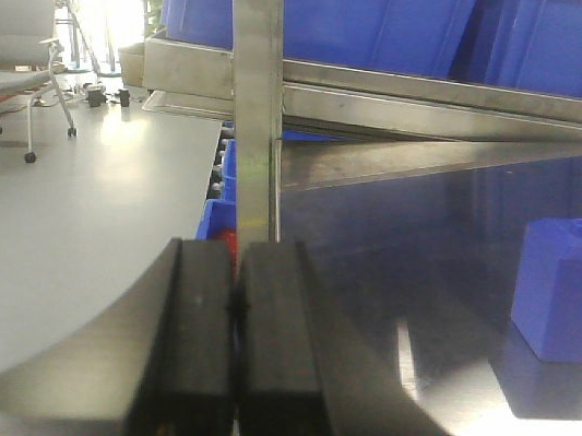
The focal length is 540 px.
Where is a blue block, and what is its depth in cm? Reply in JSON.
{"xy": [547, 304], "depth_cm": 29.9}
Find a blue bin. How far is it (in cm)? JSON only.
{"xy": [529, 42], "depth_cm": 76.9}
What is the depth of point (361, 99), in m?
0.720
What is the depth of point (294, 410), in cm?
7.1
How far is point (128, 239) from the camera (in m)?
1.869
